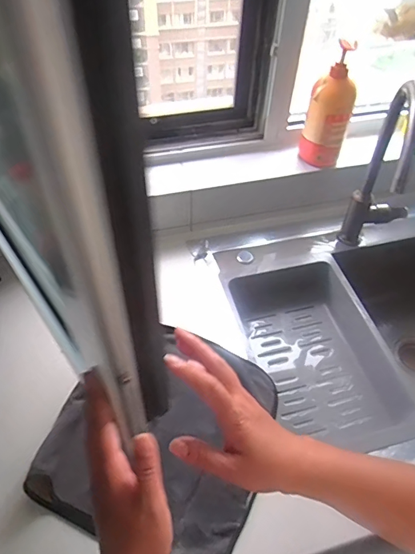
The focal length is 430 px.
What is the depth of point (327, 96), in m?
0.834
